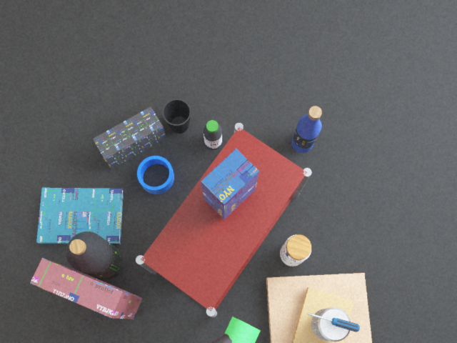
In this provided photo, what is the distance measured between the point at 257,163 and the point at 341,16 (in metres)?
0.635

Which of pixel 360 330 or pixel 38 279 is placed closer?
pixel 38 279

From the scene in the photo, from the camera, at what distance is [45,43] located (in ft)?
5.312

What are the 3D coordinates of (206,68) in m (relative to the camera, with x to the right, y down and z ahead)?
(-0.062, -0.292, 1.602)

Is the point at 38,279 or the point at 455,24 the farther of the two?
the point at 455,24

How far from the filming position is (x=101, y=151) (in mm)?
1433

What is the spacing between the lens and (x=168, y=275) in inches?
47.46

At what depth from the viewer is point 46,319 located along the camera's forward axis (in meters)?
1.420

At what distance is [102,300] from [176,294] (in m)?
0.315

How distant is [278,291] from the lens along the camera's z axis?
55.42 inches

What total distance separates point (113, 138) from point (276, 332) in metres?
0.637

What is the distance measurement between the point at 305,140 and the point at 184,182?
342 millimetres

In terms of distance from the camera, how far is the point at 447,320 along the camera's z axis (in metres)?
1.425

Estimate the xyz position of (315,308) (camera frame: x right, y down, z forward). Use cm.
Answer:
(21.3, 33.3, 136.8)

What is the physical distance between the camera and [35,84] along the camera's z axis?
5.204ft

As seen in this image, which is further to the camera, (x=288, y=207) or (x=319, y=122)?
(x=288, y=207)

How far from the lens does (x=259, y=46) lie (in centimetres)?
162.2
